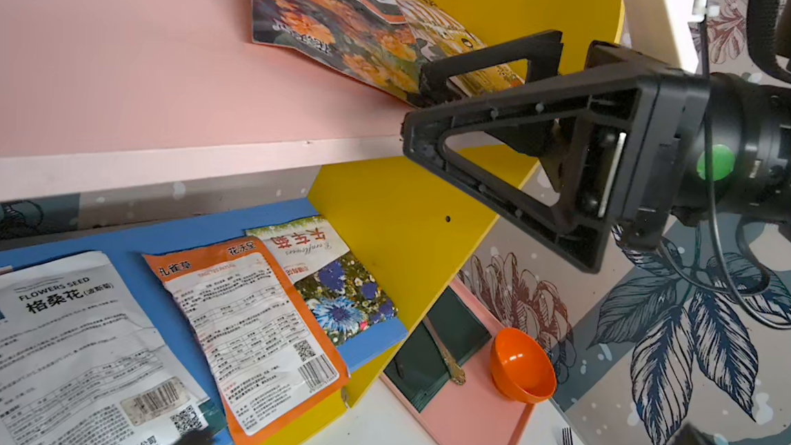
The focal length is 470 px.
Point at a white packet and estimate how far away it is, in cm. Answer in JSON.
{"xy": [62, 373], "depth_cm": 29.2}
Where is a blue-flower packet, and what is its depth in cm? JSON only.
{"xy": [341, 287], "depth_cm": 48.7}
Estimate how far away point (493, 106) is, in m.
0.156
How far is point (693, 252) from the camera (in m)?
0.701
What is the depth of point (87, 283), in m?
0.346
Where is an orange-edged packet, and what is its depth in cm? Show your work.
Location: (255, 337)
Opposite edges: (213, 245), (297, 418)
Size in pixels = √((297 − 213)² + (418 − 245)²) = 192 px
Physical size ≈ 16.7 cm
Depth = focal length × physical size ÷ size in pixels = 470 × 16.7 ÷ 192 = 40.9 cm
